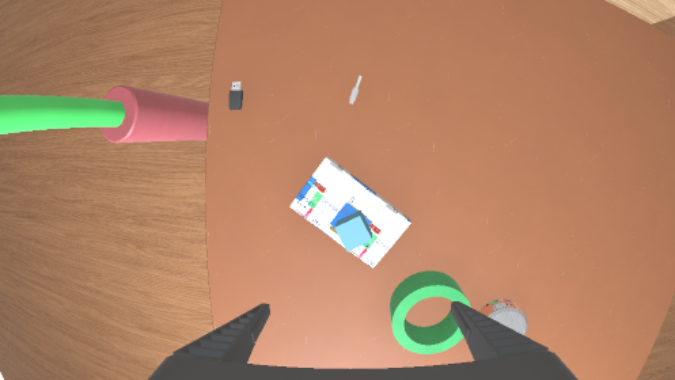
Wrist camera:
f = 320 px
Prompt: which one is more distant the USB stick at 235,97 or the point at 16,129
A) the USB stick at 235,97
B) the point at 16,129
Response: A

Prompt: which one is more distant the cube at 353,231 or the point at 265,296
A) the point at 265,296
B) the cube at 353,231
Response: A

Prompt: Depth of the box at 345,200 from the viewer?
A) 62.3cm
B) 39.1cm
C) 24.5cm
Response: B

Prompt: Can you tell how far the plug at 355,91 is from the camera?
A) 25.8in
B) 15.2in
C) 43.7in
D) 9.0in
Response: B

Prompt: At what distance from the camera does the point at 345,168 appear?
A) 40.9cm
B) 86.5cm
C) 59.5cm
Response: A

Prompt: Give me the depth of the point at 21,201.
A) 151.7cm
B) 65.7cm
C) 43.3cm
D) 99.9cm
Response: A

